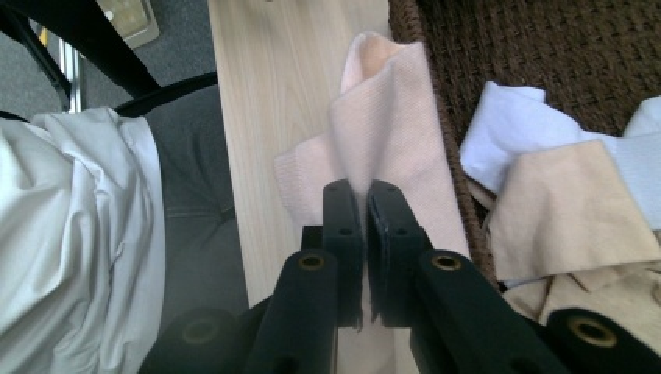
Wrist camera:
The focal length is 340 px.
1. Depth-wise, which is further back, the pale pink cloth at (388, 117) or the tan cloth at (562, 209)?
The tan cloth
2. Let me know the depth of the spot at (214, 234). No need to be exact. Say it as you would aloud.
Four hundred four millimetres
3. Say how far the spot at (491, 74) is from the pale pink cloth at (388, 117). No need to be exact. Say it as you would aloud.
Two hundred millimetres
